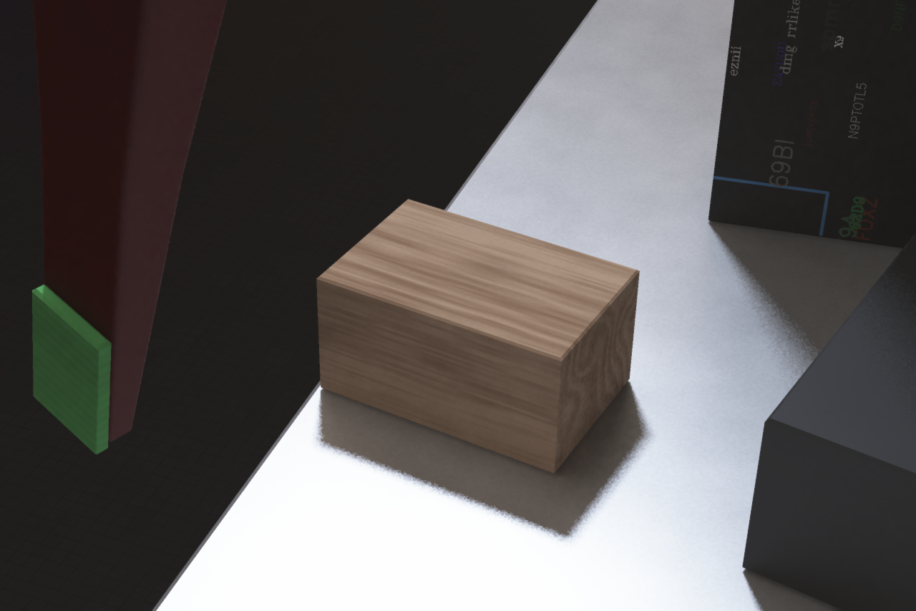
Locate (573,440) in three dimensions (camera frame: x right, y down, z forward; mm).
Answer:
(26, 30, 374)

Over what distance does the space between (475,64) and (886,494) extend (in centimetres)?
196.0

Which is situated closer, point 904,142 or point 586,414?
point 586,414

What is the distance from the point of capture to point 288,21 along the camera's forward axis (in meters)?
2.34

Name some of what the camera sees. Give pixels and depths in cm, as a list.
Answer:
- block (477,332): 36.0 cm

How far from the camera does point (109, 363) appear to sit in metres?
0.22

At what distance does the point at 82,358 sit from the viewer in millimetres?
223

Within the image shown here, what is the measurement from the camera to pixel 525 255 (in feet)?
1.26

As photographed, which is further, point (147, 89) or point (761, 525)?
point (761, 525)

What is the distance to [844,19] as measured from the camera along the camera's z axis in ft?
1.37

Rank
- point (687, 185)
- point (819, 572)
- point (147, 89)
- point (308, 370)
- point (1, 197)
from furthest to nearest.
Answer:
point (1, 197), point (308, 370), point (687, 185), point (819, 572), point (147, 89)

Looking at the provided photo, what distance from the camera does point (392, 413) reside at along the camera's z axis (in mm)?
386

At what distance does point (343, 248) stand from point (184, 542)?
492mm

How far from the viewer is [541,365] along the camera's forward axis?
1.166 ft

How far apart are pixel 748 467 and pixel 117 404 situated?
0.18 m

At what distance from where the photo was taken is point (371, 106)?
2.14 metres

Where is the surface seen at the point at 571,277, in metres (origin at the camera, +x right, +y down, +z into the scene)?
(0.026, -0.006, 0.377)

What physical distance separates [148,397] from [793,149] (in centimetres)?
126.7
